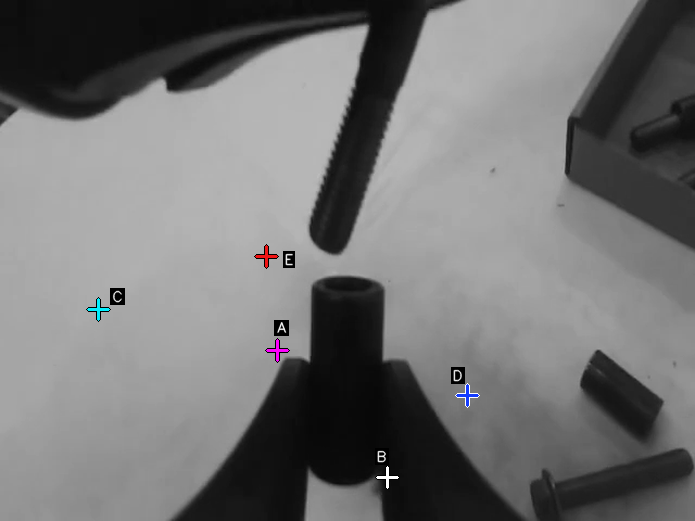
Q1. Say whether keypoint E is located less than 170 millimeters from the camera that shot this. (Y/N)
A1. N

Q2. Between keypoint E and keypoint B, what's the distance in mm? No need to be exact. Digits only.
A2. 252

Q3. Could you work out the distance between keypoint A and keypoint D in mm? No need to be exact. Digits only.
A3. 108

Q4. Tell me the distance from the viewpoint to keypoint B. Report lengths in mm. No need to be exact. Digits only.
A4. 106

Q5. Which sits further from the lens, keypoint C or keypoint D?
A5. keypoint C

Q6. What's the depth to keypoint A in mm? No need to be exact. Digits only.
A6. 310

